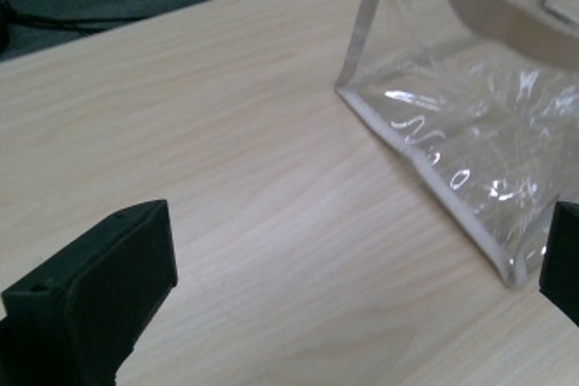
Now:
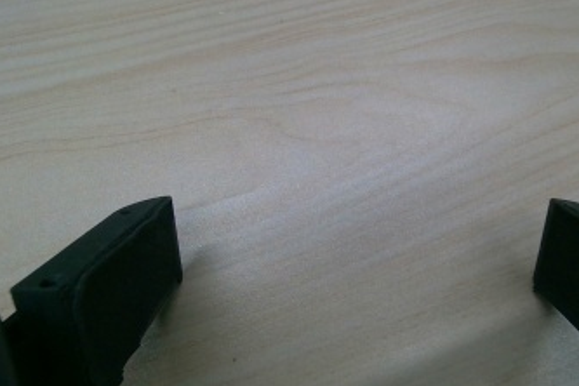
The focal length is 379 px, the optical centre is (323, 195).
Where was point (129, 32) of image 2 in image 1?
hidden
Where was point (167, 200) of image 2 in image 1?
on the gripper
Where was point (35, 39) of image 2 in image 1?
hidden
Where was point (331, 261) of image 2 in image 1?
out of view
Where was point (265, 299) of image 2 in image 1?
out of view
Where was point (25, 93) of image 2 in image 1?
out of view
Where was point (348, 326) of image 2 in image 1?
out of view
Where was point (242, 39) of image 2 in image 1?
[185, 345]
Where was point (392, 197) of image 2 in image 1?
out of view
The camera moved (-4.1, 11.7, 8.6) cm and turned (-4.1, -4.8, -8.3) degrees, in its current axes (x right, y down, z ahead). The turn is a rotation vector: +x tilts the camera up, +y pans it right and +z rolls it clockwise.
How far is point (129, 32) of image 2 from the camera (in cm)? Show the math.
Match in image 1: hidden, so can't triangulate
Depth ≈ 14.2 cm
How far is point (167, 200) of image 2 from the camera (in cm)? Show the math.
Match in image 1: it moves with the camera, so can't triangulate
Depth ≈ 8.4 cm
